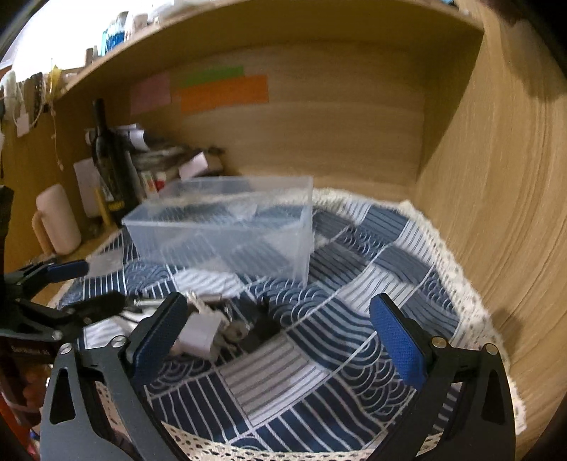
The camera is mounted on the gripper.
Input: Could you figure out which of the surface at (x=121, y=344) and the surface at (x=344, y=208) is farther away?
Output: the surface at (x=344, y=208)
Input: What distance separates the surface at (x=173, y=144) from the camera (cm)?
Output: 45.1 centimetres
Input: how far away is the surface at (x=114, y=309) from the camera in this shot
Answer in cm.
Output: 11.6 centimetres
